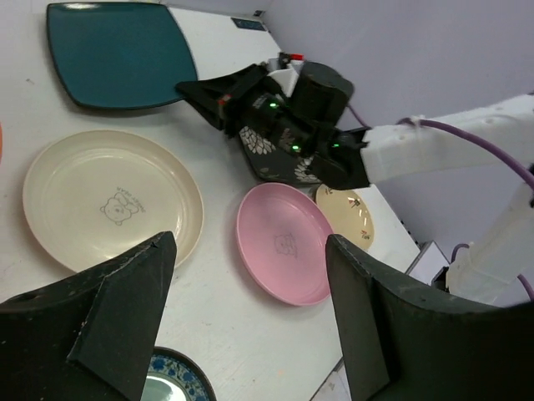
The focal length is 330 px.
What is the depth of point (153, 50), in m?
0.480
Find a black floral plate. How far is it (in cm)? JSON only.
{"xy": [271, 164], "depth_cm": 57.9}
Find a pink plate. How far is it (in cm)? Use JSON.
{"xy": [284, 230], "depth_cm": 53.5}
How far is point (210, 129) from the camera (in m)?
0.551
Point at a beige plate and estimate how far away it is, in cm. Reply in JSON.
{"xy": [103, 191], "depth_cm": 39.1}
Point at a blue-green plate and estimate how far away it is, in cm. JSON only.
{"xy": [121, 54], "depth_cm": 45.7}
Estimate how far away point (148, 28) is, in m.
0.485
